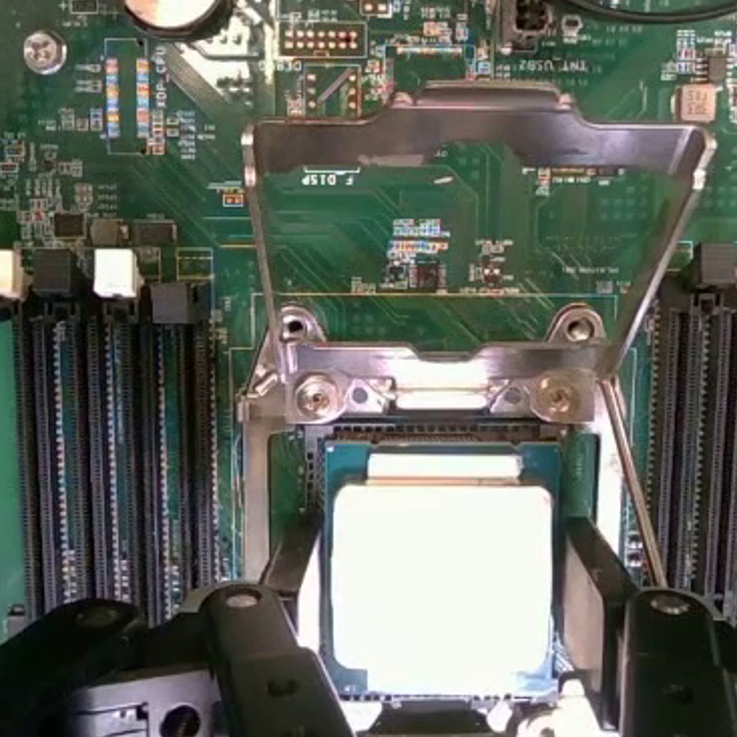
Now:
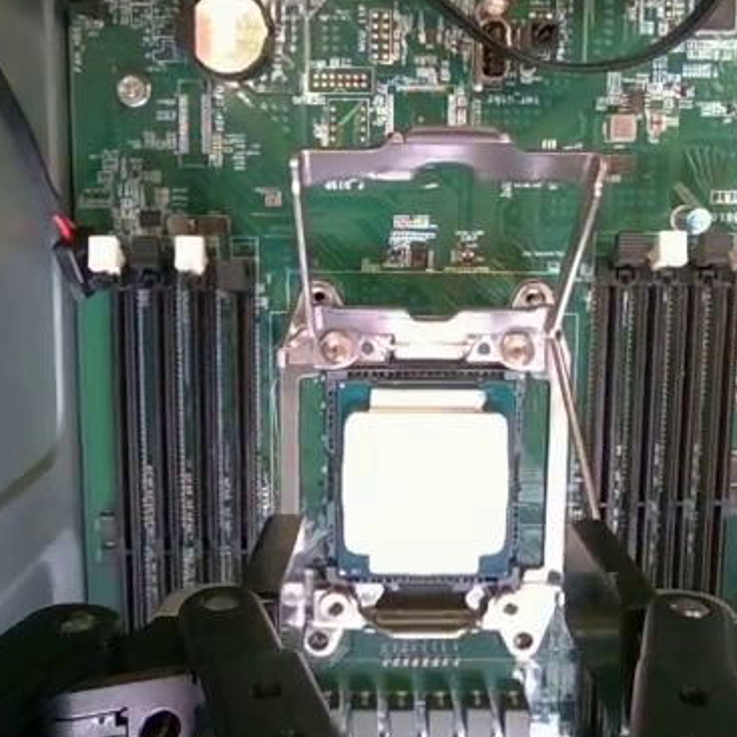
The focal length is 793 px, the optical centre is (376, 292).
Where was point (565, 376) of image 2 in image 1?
[621, 428]
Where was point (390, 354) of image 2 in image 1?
[390, 403]
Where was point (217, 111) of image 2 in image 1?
[157, 80]
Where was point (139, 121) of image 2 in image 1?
[53, 94]
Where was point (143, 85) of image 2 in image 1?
[57, 45]
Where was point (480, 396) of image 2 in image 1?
[516, 463]
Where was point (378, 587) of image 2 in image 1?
[374, 706]
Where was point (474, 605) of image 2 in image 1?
[500, 727]
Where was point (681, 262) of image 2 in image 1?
out of view
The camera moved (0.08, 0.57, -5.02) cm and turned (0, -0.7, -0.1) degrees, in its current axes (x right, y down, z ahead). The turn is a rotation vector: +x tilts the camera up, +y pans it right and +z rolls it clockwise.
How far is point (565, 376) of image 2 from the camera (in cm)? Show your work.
Same point in image 1: (621, 428)
Lens distortion: small
Without the rotation = (621, 428) rotated by (0, 0.7, 0.1) degrees = (631, 429)
Shift in x = 631 − 565 = 66 px
Pixels from centre = 631 − 376 = 255 px
Depth = (focal length × move right − pixels from centre × move ahead) / shift = (793 × 0.08 − 255 × (-5.02)) / 66 = (63.44 − (-1280.1)) / 66 = 1343.54 / 66 = 20.4 cm
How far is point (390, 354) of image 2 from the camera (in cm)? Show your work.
Same point in image 1: (390, 403)
Lens distortion: small
Without the rotation = (390, 403) rotated by (0, 0.7, 0.1) degrees = (400, 403)
Shift in y = 403 − 354 = 49 px
Pixels from centre = 403 − 292 = 111 px
Depth = (focal length × move down − pixels from centre × move ahead) / shift = (793 × 0.57 − 111 × (-5.02)) / 49 = (452.01 − (-557.22)) / 49 = 1009.23 / 49 = 20.6 cm
